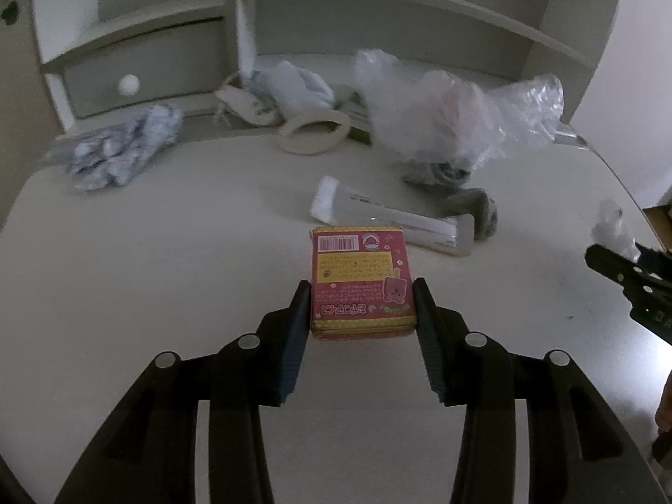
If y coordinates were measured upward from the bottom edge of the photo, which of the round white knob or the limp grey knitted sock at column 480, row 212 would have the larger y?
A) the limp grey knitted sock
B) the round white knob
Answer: B)
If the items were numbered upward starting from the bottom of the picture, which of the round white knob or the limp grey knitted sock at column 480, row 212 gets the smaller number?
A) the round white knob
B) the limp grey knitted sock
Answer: B)
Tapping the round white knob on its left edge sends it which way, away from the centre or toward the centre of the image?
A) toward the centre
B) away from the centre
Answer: A)
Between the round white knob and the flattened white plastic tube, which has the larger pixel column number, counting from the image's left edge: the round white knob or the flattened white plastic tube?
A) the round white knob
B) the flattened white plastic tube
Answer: B)
